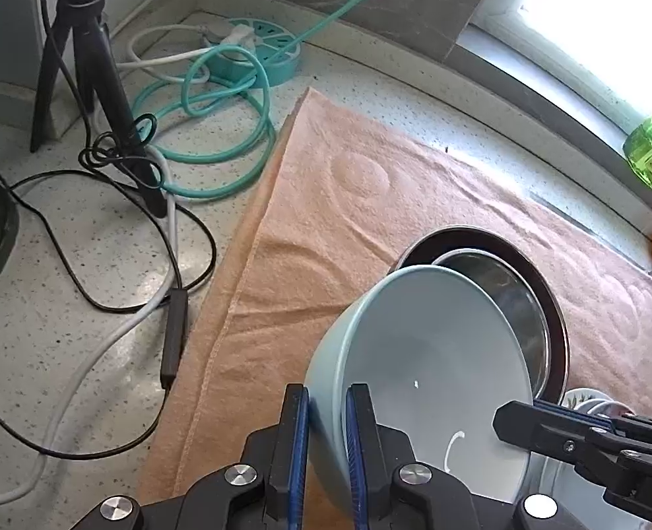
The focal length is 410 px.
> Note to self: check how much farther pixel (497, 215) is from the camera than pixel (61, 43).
Pixel (497, 215) sits 195 mm further back.
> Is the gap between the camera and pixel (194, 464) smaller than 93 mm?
no
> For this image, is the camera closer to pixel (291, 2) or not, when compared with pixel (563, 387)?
no
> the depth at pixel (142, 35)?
Around 329 mm.
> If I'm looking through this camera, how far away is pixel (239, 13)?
Depth: 470 mm.
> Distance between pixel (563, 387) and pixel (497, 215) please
roughly 207 mm
